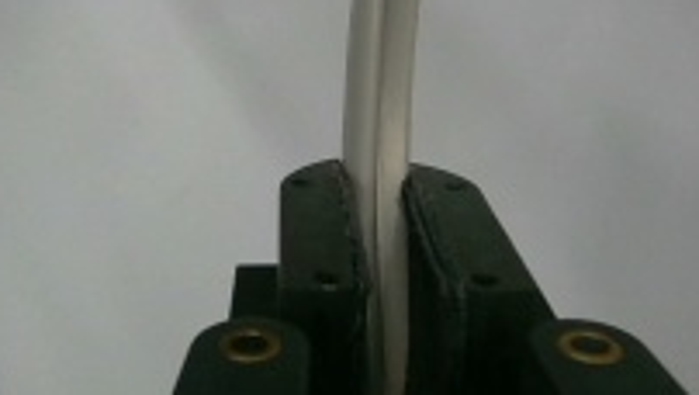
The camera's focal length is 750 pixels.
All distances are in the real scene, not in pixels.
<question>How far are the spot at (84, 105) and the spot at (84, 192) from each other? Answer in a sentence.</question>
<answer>As the crow flies, the spot at (84, 105) to the spot at (84, 192) is 3.1cm.</answer>
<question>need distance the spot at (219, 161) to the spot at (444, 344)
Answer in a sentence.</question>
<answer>The actual distance between the spot at (219, 161) and the spot at (444, 344) is close to 14.6cm.</answer>
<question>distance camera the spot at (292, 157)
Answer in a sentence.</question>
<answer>The spot at (292, 157) is at a depth of 21.2cm.</answer>
